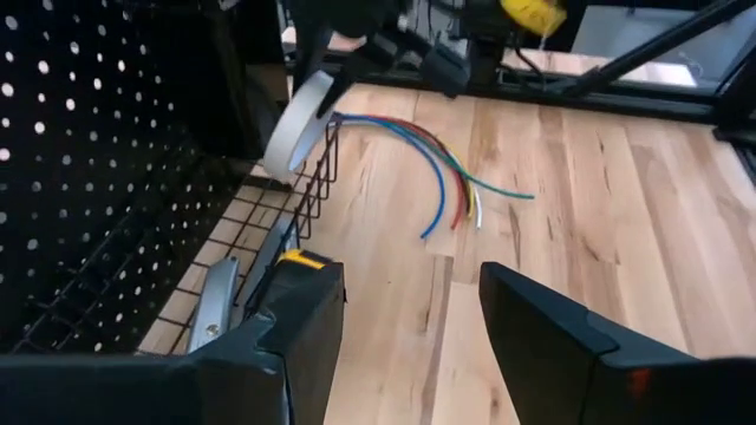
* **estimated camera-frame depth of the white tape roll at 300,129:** 29.2 cm
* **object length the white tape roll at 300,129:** 8.9 cm
